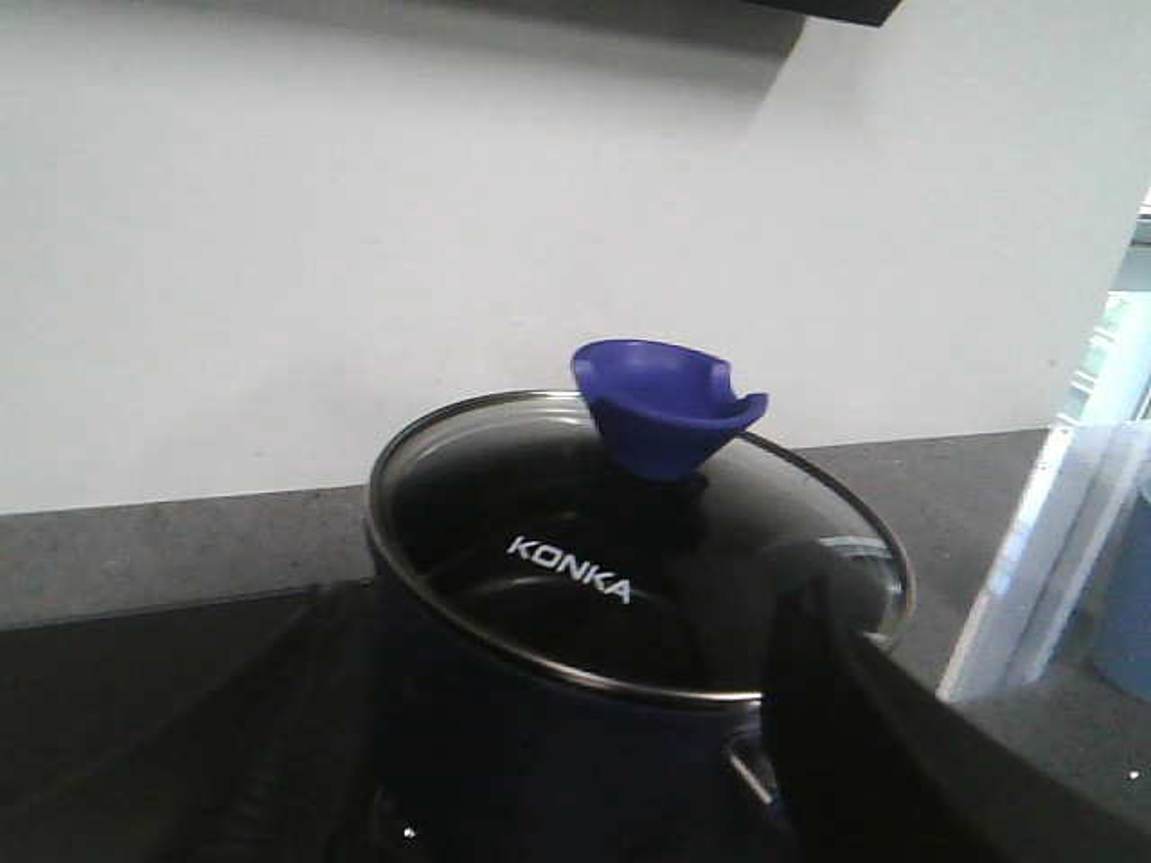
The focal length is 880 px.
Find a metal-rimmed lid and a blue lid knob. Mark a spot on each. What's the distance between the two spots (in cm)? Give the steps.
Metal-rimmed lid: pixel (630, 585), depth ≈ 23.3 cm
Blue lid knob: pixel (650, 423), depth ≈ 24.1 cm
Offset in the image plane ≈ 4.3 cm
Depth offset = 24.1 − 23.3 = 0.8 cm
Distance = √(offset in the image plane² + depth offset²) = √(4.3² + 0.8²) = 4.4 cm
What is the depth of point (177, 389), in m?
0.473
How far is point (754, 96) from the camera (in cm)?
53.4
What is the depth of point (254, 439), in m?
0.504
